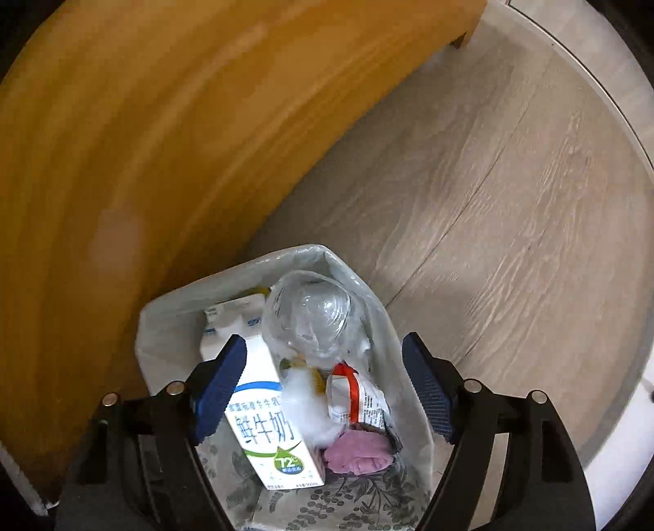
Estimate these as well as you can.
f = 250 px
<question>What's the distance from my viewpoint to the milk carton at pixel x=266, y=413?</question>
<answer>224 mm</answer>
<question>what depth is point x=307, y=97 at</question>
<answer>184 mm</answer>
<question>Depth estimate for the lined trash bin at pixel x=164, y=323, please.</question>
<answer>198 mm</answer>
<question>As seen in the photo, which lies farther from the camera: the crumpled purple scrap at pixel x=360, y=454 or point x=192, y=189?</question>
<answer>the crumpled purple scrap at pixel x=360, y=454</answer>
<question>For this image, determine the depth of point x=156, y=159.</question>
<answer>110 mm</answer>
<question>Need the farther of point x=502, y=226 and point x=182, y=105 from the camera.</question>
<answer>point x=502, y=226</answer>
